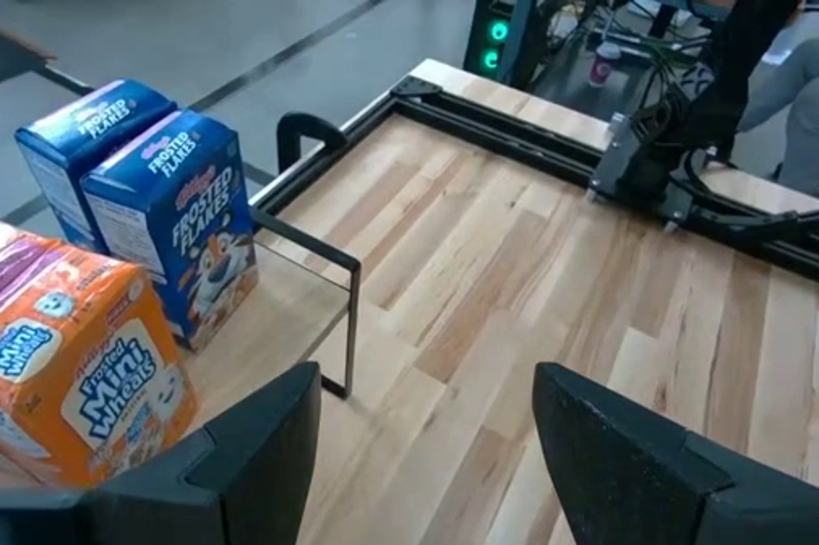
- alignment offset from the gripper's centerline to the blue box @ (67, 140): left: 0.169 m, up: 0.040 m
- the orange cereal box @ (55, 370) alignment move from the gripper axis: left: 0.129 m, down: 0.034 m
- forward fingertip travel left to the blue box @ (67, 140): 0.173 m
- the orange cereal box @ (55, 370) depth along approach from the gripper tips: 0.070 m
